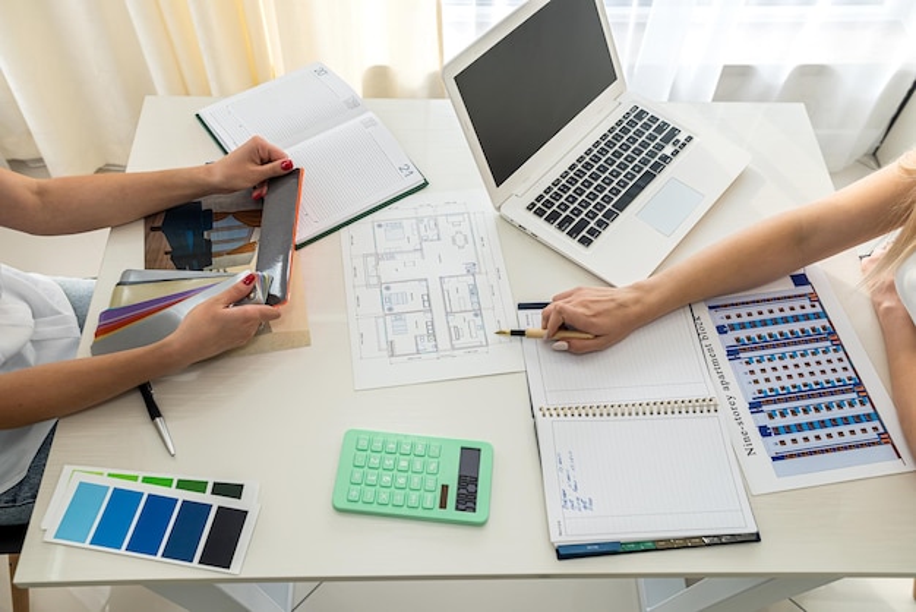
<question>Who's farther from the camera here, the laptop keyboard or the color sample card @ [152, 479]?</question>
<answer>laptop keyboard</answer>
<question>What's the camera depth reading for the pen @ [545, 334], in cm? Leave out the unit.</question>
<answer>136</answer>
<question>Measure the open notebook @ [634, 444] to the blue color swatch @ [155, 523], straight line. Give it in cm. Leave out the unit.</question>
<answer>52</answer>
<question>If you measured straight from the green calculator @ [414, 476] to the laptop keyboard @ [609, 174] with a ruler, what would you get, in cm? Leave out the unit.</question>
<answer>49</answer>
